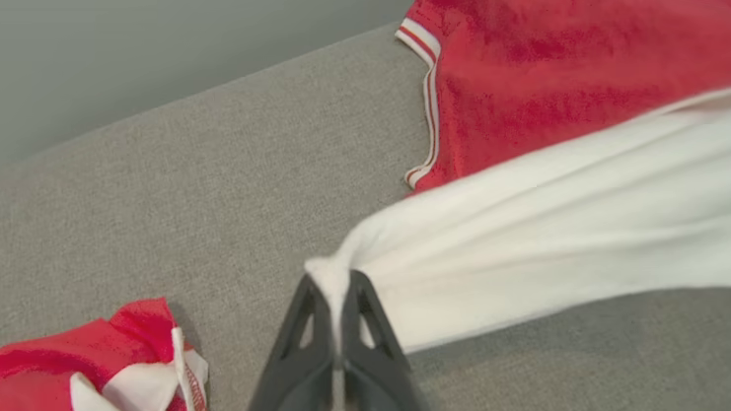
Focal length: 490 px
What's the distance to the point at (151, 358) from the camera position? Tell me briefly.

It's roughly 22.5 centimeters from the lens.

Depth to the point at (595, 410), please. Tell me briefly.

The camera is 22.2 centimeters from the point at (595, 410).

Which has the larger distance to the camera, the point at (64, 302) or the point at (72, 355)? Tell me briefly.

The point at (64, 302) sits farther back.

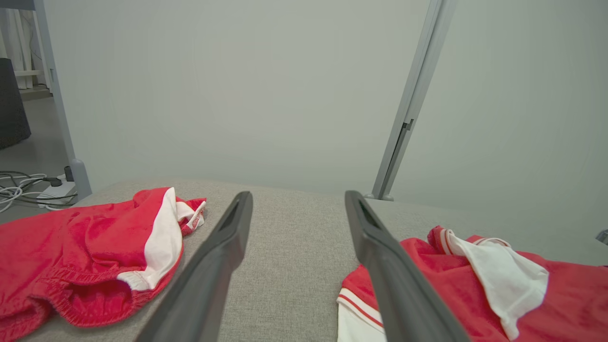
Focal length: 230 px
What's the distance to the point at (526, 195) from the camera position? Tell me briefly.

It's roughly 79.6 centimeters from the lens.

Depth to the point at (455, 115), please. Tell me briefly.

The camera is 69.4 centimeters from the point at (455, 115).

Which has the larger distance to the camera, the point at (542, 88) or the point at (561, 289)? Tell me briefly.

The point at (542, 88) sits farther back.

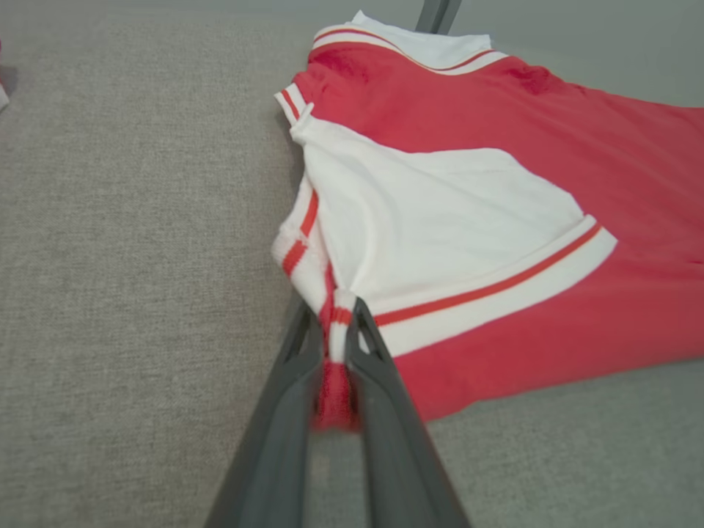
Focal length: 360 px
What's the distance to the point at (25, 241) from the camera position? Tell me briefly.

It's roughly 13.7 centimeters from the lens.

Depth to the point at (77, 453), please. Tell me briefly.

The camera is 10.9 centimeters from the point at (77, 453).

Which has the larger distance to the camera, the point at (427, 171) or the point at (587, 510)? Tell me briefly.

The point at (427, 171) sits farther back.

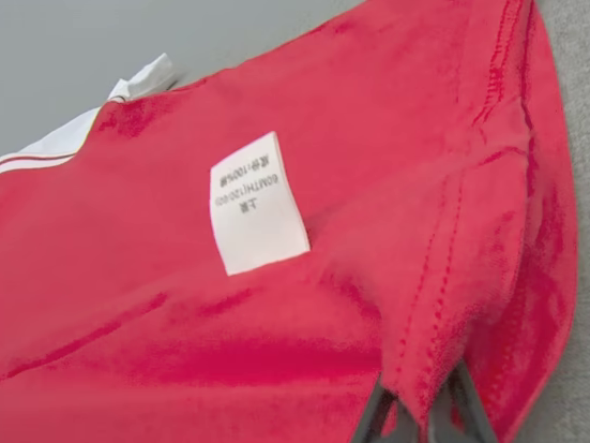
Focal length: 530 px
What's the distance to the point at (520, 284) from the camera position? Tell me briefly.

It's roughly 11.5 centimeters from the lens.

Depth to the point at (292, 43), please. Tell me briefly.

The camera is 27.7 centimeters from the point at (292, 43).

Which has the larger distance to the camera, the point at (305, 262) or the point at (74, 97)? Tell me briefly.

The point at (74, 97) sits farther back.

